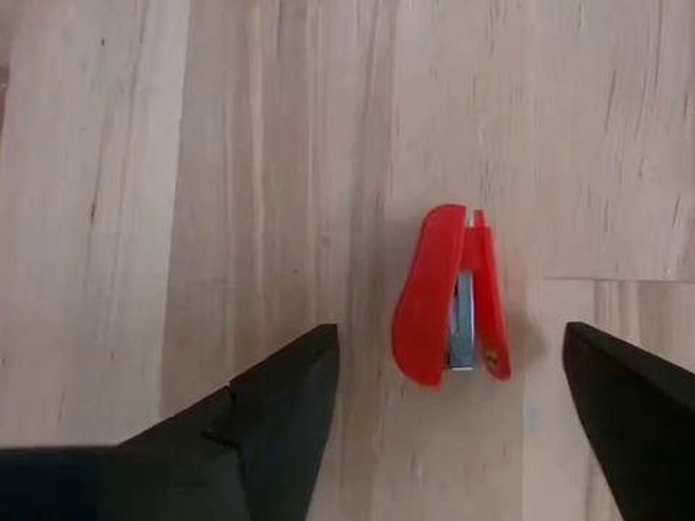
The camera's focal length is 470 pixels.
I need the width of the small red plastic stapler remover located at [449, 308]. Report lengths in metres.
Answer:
roughly 0.023 m
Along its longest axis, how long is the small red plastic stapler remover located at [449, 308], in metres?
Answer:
0.037 m, roughly.
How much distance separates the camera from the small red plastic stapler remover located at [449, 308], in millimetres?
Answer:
I'd say 103 mm.
